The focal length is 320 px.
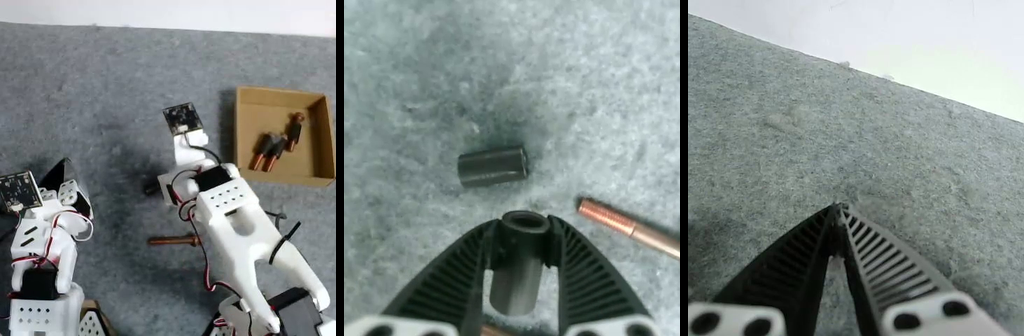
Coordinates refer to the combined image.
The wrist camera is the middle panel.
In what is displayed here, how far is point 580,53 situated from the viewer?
6.52 inches

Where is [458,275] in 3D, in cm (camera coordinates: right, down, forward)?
(-1.5, 3.1, 9.3)

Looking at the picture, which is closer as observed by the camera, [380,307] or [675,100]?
[675,100]

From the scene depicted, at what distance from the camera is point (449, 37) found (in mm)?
176

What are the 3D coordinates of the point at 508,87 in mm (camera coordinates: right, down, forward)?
(-2, -43, 171)

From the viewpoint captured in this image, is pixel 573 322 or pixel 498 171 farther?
pixel 498 171

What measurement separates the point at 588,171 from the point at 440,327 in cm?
11.2

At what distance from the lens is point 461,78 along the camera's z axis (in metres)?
0.175

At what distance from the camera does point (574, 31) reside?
16.6cm

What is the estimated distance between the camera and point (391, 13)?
0.181m

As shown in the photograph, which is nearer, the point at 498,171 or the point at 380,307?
the point at 498,171

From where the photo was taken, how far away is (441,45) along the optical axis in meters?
0.177

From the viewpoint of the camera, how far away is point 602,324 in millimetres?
73

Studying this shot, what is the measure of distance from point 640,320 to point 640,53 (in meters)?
0.136

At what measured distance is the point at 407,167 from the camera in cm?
17.8

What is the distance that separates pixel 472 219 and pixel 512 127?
0.178 ft

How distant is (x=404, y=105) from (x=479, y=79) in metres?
0.044
